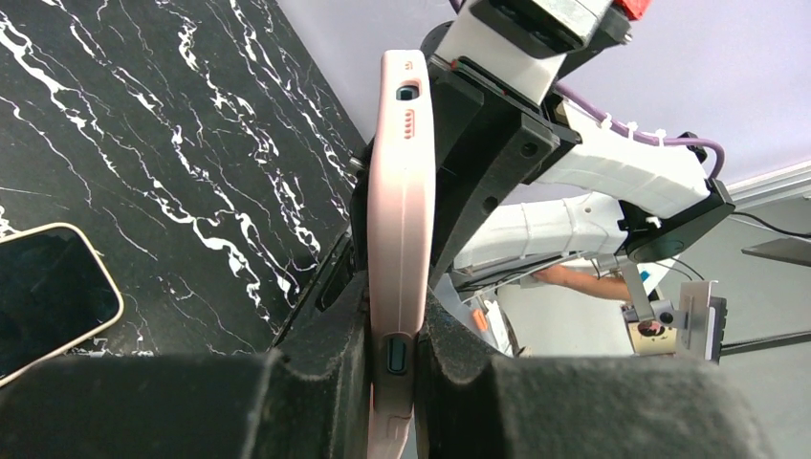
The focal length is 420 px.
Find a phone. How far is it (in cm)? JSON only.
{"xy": [48, 296], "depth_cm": 24.9}
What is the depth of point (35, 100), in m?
0.288
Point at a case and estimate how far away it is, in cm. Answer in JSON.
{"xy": [402, 191], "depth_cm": 8.5}
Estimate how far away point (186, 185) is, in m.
0.373
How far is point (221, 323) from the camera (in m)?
0.358
